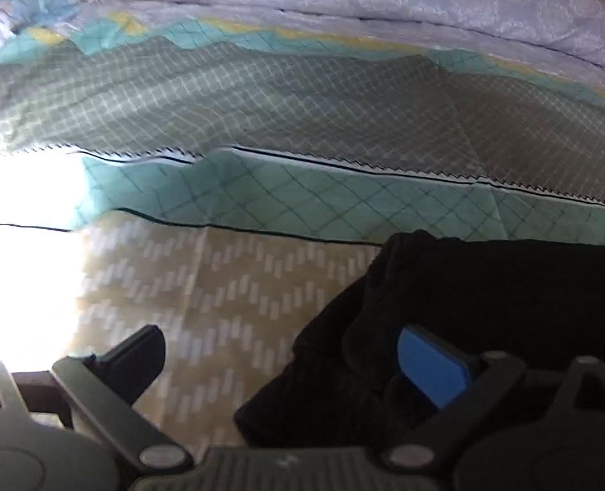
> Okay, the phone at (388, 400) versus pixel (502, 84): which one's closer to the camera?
phone not found
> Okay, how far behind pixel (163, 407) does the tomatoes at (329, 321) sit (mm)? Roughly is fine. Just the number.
not in the image
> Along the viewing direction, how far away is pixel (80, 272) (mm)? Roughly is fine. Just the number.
243
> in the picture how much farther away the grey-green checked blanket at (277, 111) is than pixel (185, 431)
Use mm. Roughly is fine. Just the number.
189
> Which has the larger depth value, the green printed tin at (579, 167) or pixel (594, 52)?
no green printed tin visible
